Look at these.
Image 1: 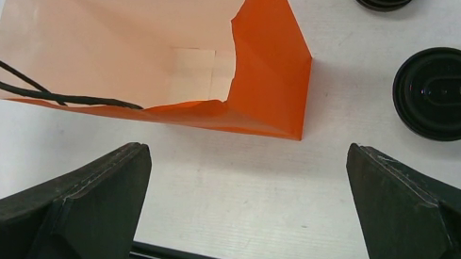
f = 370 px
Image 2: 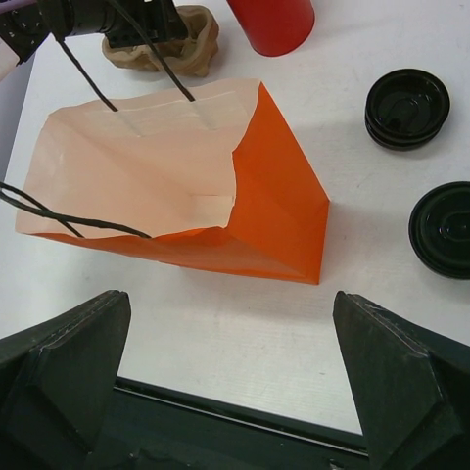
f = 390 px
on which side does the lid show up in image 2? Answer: Right.
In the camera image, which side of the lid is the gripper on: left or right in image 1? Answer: Left.
